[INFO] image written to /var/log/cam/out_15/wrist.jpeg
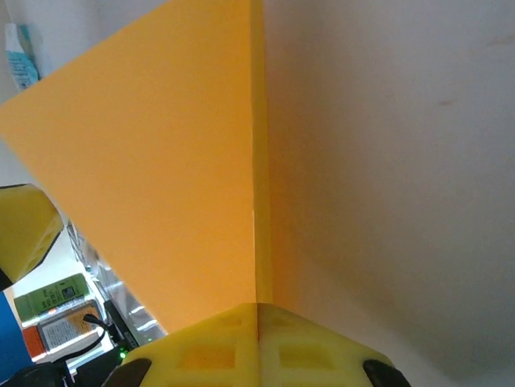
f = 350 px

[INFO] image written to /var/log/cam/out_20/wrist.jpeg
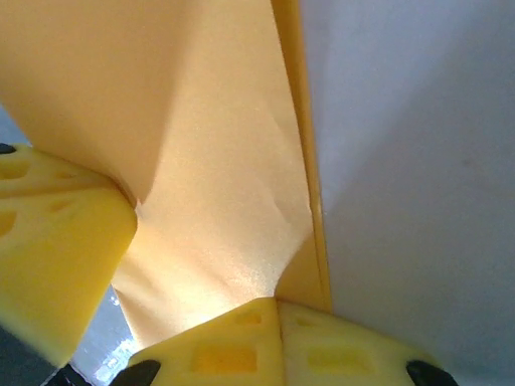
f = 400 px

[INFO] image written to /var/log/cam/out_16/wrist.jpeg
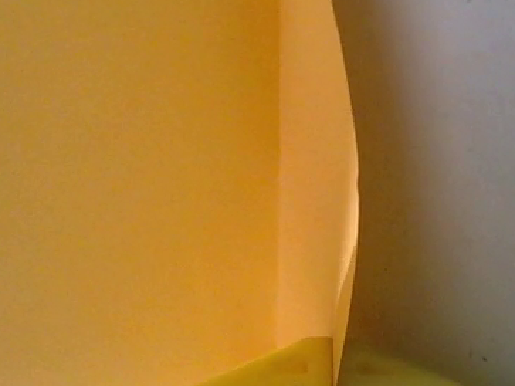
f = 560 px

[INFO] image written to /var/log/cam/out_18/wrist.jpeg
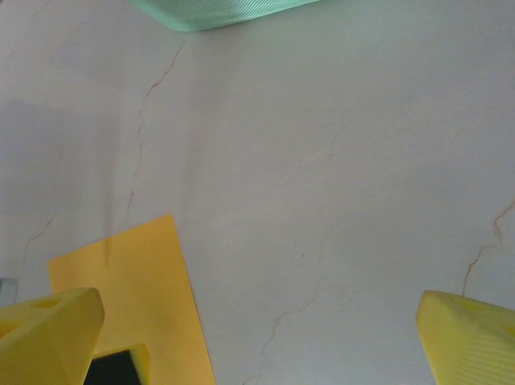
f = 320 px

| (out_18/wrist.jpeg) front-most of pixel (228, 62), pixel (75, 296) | Pixel (75, 296) |
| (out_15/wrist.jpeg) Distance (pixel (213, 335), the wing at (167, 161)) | 70 millimetres |
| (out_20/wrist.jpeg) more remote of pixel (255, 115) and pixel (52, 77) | Pixel (52, 77) |
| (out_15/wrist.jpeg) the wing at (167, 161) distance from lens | 124 millimetres |
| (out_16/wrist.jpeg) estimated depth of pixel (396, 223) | 80 millimetres |
